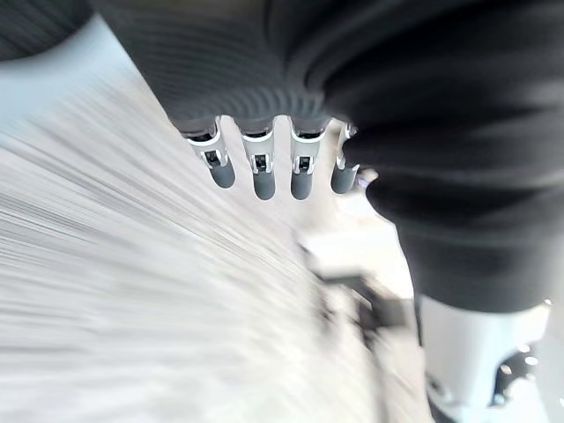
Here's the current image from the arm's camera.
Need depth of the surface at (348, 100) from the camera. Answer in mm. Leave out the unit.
77

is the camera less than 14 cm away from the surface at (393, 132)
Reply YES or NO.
YES.

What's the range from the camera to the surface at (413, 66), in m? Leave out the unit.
0.069

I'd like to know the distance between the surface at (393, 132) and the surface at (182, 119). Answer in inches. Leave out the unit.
3.8

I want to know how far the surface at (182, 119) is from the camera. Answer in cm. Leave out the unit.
12.8

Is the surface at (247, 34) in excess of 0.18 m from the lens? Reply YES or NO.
NO.

